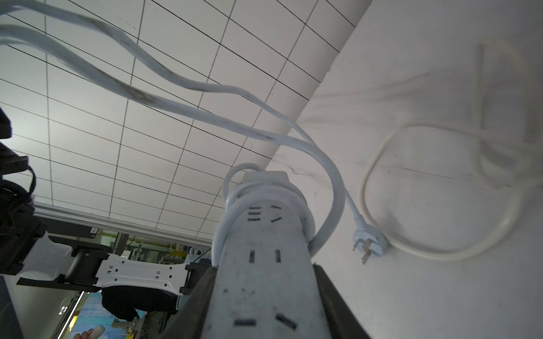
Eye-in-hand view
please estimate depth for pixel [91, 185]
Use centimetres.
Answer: It's roughly 63.1 centimetres from the lens.
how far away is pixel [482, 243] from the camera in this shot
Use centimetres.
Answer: Close to 16.6 centimetres.
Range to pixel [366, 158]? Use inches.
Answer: The depth is 11.9 inches.
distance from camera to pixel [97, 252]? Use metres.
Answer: Maybe 0.438 metres.
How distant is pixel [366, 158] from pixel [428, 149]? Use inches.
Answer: It's about 3.2 inches.
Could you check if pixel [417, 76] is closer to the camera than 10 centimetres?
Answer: no
